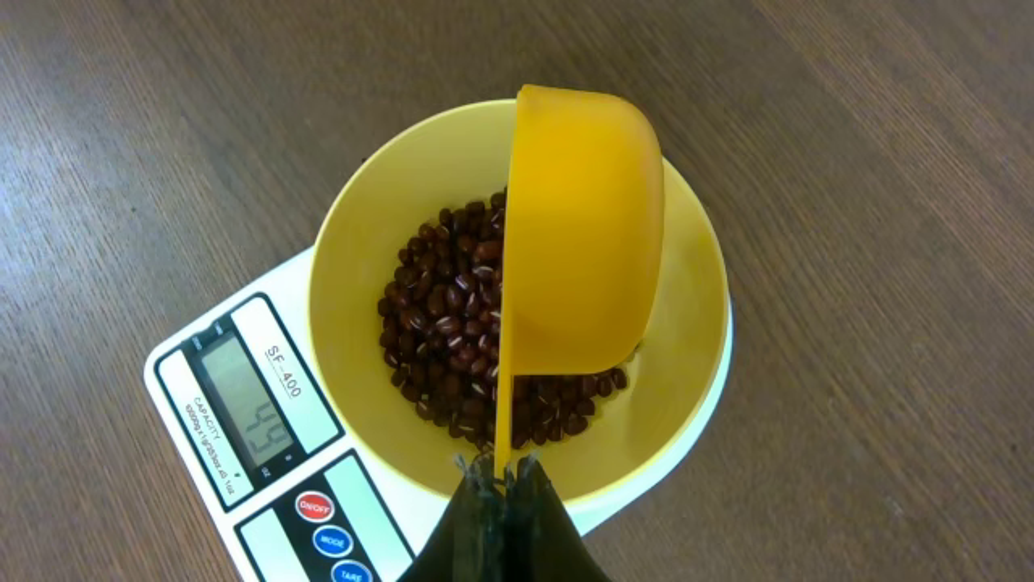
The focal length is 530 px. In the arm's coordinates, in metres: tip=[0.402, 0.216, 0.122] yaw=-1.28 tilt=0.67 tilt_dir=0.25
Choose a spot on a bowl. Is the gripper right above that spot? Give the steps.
Bowl: pixel (348, 243)
Going straight down, the gripper lands at: (501, 447)
Offset right in the picture ≈ -0.050 m
Offset up in the picture ≈ 0.064 m
Picture right, in the arm's axes = (cos(yaw), sin(yaw)) = (cos(-1.28), sin(-1.28)) = (0.287, -0.958)
Picture up, in the arm's axes = (-sin(yaw), cos(yaw)) = (0.958, 0.287)
Move = offset right × picture right + offset up × picture up = -0.050 × (0.287, -0.958) + 0.064 × (0.958, 0.287) = (0.047, 0.066) m
Goal = tip + move = (0.402, 0.216) + (0.047, 0.066) = (0.449, 0.282) m
Distance to move = √(0.047² + 0.066²) = 0.081 m
Lined up (within 0.02 m)? 0.081 ≥ 0.02, so no
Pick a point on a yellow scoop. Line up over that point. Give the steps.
Yellow scoop: pixel (584, 227)
Going straight down, the gripper lands at: (501, 447)
Offset right in the picture ≈ 0.014 m
Offset up in the picture ≈ 0.051 m
Picture right, in the arm's axes = (cos(yaw), sin(yaw)) = (cos(-1.28), sin(-1.28)) = (0.287, -0.958)
Picture up, in the arm's axes = (-sin(yaw), cos(yaw)) = (0.958, 0.287)
Move = offset right × picture right + offset up × picture up = 0.014 × (0.287, -0.958) + 0.051 × (0.958, 0.287) = (0.053, 0.001) m
Goal = tip + move = (0.402, 0.216) + (0.053, 0.001) = (0.455, 0.217) m
Distance to move = √(0.053² + 0.001²) = 0.053 m
Already lined up (within 0.02 m)? 0.053 ≥ 0.02, so no
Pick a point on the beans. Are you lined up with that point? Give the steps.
Beans: pixel (445, 332)
Going straight down, the gripper lands at: (501, 447)
Offset right in the picture ≈ -0.021 m
Offset up in the picture ≈ 0.040 m
Picture right, in the arm's axes = (cos(yaw), sin(yaw)) = (cos(-1.28), sin(-1.28)) = (0.287, -0.958)
Picture up, in the arm's axes = (-sin(yaw), cos(yaw)) = (0.958, 0.287)
Move = offset right × picture right + offset up × picture up = -0.021 × (0.287, -0.958) + 0.040 × (0.958, 0.287) = (0.032, 0.032) m
Goal = tip + move = (0.402, 0.216) + (0.032, 0.032) = (0.434, 0.248) m
Distance to move = √(0.032² + 0.032²) = 0.045 m
Lined up (within 0.02 m)? 0.045 ≥ 0.02, so no
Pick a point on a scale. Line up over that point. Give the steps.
Scale: pixel (241, 404)
Going straight down, the gripper lands at: (501, 447)
Offset right in the picture ≈ -0.103 m
Offset up in the picture ≈ 0.015 m
Picture right, in the arm's axes = (cos(yaw), sin(yaw)) = (cos(-1.28), sin(-1.28)) = (0.287, -0.958)
Picture up, in the arm's axes = (-sin(yaw), cos(yaw)) = (0.958, 0.287)
Move = offset right × picture right + offset up × picture up = -0.103 × (0.287, -0.958) + 0.015 × (0.958, 0.287) = (-0.015, 0.103) m
Goal = tip + move = (0.402, 0.216) + (-0.015, 0.103) = (0.387, 0.319) m
Distance to move = √((-0.015)² + 0.103²) = 0.104 m
Already lined up (within 0.02 m)? 0.104 ≥ 0.02, so no
